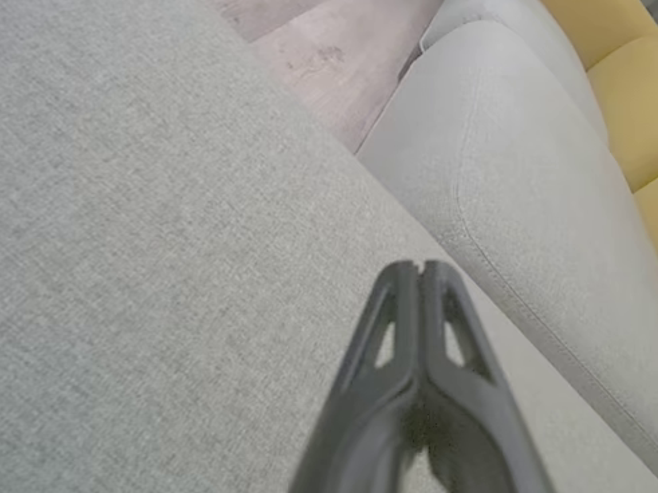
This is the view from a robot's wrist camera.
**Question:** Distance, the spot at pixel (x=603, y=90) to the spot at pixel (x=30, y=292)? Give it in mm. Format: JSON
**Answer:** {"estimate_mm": 2378}

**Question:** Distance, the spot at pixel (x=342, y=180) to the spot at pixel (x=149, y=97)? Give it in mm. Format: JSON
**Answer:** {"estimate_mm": 123}

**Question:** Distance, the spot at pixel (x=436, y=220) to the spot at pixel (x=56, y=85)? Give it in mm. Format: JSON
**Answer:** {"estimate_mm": 411}

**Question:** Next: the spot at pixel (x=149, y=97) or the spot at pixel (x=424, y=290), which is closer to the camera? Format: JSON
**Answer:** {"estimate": "spot at pixel (x=424, y=290)"}

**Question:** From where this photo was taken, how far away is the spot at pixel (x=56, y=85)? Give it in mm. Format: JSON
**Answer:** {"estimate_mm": 250}

